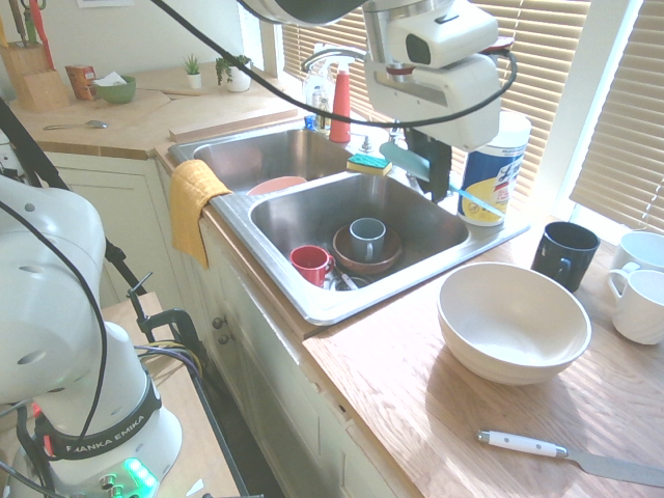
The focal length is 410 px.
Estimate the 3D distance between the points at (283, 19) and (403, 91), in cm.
14.1
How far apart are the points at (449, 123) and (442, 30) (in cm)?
7.8
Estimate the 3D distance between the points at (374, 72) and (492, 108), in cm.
17.3
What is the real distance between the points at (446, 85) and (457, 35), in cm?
3.7
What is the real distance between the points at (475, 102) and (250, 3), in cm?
22.9
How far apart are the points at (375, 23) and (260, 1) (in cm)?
10.2
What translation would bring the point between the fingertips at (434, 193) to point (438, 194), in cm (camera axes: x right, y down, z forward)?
0.0, 0.4, -1.9
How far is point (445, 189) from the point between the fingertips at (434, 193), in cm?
2.2
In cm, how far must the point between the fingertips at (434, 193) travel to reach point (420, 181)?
2.3
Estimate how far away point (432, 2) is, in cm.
34.2
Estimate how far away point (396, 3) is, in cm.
34.5
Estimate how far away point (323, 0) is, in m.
0.303
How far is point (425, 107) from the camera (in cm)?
39.8
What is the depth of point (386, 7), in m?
0.355
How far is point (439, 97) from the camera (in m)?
0.374
